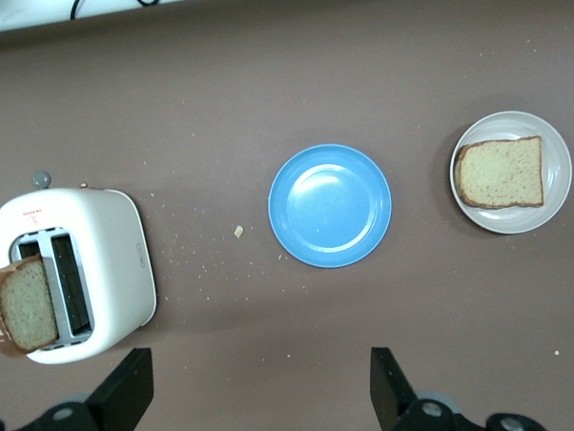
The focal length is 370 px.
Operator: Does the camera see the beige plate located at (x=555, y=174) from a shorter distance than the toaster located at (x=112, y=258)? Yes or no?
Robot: no
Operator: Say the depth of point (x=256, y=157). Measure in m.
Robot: The camera sees point (x=256, y=157) at a depth of 0.62m.
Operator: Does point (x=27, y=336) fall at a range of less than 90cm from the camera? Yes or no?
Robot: yes
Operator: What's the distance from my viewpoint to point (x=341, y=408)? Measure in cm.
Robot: The camera sees point (x=341, y=408) at a depth of 62cm.
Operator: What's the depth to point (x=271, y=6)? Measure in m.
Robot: From the lens, point (x=271, y=6) is about 0.62m away.
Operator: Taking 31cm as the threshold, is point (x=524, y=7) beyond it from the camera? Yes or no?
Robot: yes
